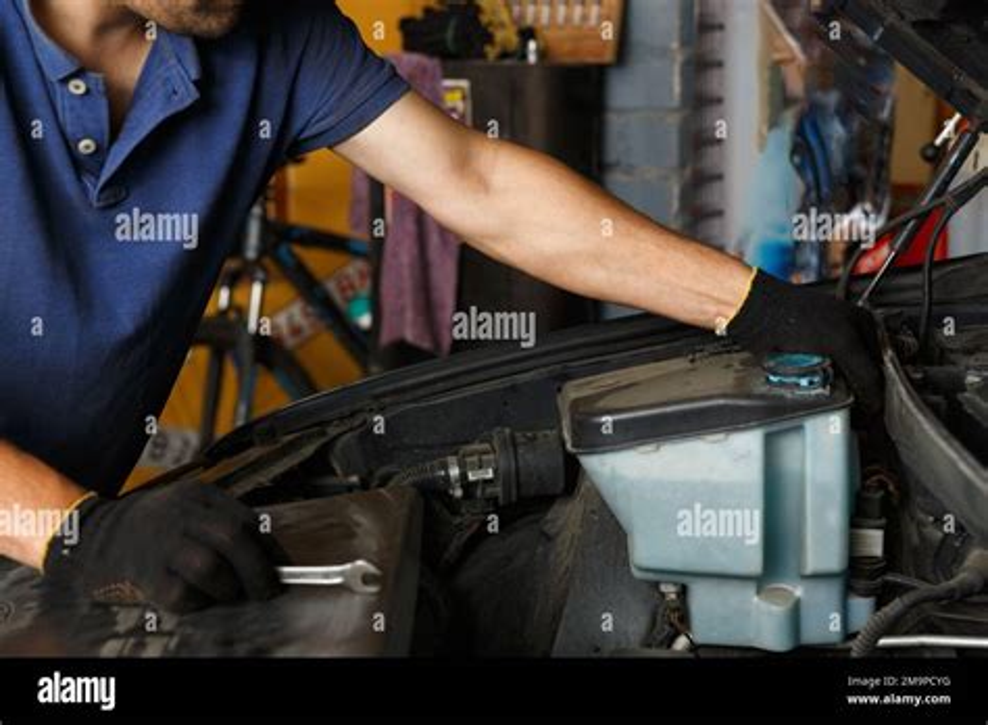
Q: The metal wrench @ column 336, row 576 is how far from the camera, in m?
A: Somewhere near 1.53 meters.
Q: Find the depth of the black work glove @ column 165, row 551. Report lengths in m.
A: Approximately 1.47 meters.
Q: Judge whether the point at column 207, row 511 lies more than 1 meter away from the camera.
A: Yep.
